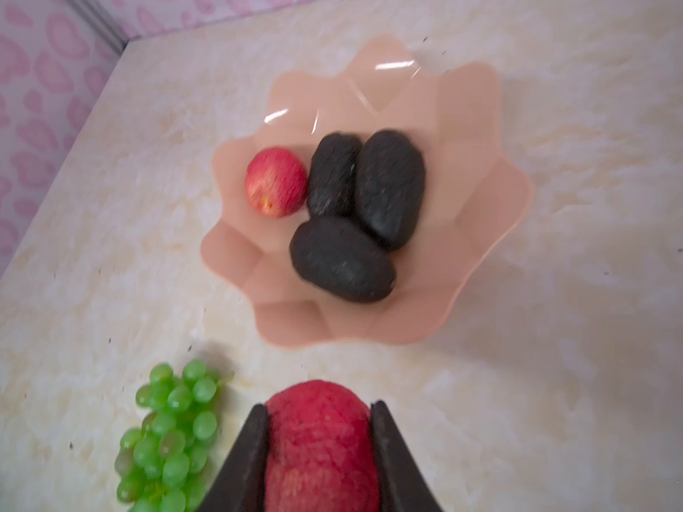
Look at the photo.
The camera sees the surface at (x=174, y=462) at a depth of 202 millimeters.
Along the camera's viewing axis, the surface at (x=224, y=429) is 247 millimeters out.
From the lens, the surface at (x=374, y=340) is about 181 millimeters away.
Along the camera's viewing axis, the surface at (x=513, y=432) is 199 millimeters out.
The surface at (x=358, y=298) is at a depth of 203 millimeters.
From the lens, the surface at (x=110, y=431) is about 276 millimeters away.
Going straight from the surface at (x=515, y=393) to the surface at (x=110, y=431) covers 373 millimeters.
